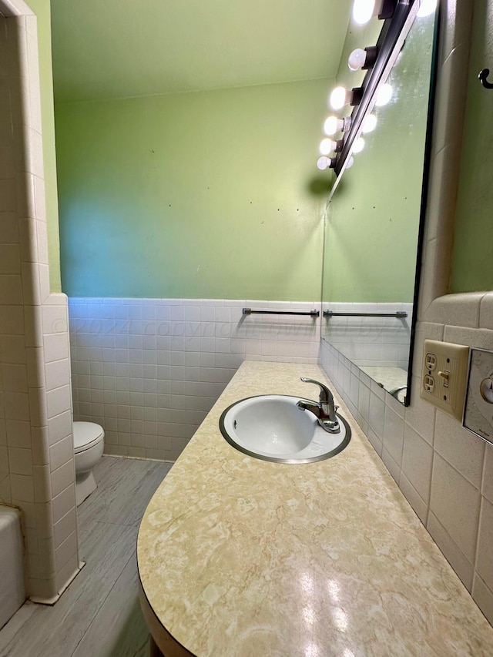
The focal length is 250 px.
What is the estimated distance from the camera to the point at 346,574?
1.19 feet

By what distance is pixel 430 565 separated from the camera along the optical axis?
372 millimetres

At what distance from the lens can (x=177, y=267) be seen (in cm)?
173

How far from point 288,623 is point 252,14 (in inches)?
81.8

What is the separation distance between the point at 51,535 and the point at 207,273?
146cm

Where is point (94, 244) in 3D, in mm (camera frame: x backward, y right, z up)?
(-1805, -1093, 603)

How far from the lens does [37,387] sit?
2.91 ft

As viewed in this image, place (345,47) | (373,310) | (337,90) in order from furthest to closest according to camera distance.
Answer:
(345,47) → (337,90) → (373,310)

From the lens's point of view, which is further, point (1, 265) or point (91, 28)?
point (91, 28)

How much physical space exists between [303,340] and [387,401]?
1.08m

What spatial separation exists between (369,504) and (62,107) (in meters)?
2.77

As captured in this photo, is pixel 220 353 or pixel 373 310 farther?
pixel 220 353

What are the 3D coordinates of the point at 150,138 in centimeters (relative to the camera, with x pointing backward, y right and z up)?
(-171, -65, 129)

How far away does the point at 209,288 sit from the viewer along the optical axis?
1724mm

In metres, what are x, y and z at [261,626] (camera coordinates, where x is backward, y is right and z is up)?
(-0.30, 0.02, -0.36)

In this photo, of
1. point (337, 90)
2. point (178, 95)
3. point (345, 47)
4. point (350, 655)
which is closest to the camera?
point (350, 655)

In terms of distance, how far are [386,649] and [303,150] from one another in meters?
1.98

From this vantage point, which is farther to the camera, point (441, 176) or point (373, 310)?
point (373, 310)

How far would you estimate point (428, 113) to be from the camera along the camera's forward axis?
0.46m

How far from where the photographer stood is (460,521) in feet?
1.15

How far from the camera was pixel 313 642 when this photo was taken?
0.93 ft

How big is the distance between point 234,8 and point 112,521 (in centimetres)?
263

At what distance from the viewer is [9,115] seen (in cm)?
83
